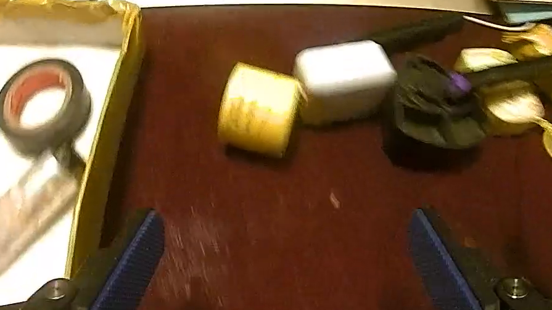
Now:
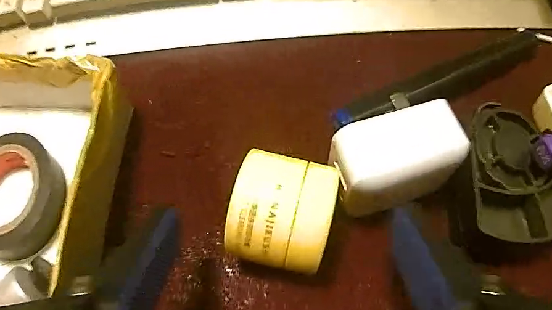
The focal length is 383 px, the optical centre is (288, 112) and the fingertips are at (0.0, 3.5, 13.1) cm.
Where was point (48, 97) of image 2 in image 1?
[78, 34]
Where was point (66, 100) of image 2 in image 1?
[95, 37]
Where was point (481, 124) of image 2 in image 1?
[406, 64]
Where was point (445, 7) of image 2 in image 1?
out of view
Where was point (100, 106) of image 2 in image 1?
[130, 36]
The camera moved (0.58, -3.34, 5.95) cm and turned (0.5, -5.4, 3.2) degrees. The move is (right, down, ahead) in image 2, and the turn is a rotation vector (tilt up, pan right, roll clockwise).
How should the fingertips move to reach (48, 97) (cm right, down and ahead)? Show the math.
Same point in image 1: (78, 34)
Lens distortion: large, but it has little effect on this depth
Without the rotation = (78, 34) rotated by (-0.5, 5.4, -3.2) degrees = (119, 51)
Disparity in x = 119 - 48 = 71 px
Pixels from centre = 119 - 288 = -169 px
Depth = (focal length * move right - pixels from centre * move ahead) / disparity = (383 * 0.58 - (-169) * 5.95) / 71 = (222.14 - (-1005.55)) / 71 = 1227.69 / 71 = 17.3 cm
Right of the camera: about -12.6 cm
Down from the camera: about -0.8 cm
Offset = (right, down, depth) - fingertips = (-12.6, -0.8, 17.3) - (0.0, 3.5, 13.1) = (-12.6, -4.3, 4.2) cm
Would the fingertips close on that exact spot? no
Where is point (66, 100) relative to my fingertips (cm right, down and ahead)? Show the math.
Same point in image 1: (95, 37)
Lens distortion: large, but it has little effect on this depth
Without the rotation = (95, 37) rotated by (-0.5, 5.4, -3.2) degrees = (135, 53)
Disparity in x = 135 - 66 = 69 px
Pixels from centre = 135 - 288 = -153 px
Depth = (focal length * move right - pixels from centre * move ahead) / disparity = (383 * 0.58 - (-153) * 5.95) / 69 = (222.14 - (-910.35)) / 69 = 1132.49 / 69 = 16.4 cm
Right of the camera: about -10.8 cm
Down from the camera: about -0.6 cm
Offset = (right, down, depth) - fingertips = (-10.8, -0.6, 16.4) - (0.0, 3.5, 13.1) = (-10.8, -4.1, 3.3) cm
Would the fingertips close on that exact spot? no
